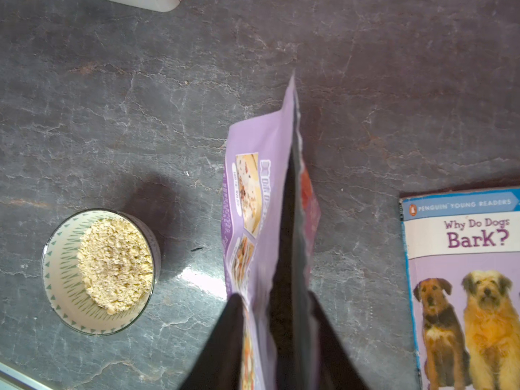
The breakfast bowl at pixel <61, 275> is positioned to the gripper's left.
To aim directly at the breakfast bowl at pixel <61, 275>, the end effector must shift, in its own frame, down.
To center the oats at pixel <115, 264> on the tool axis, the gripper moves 15.9cm to the left and 10.8cm down.
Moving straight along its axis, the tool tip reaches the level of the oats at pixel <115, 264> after 12.0cm.
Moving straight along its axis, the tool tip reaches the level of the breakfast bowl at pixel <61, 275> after 11.7cm.
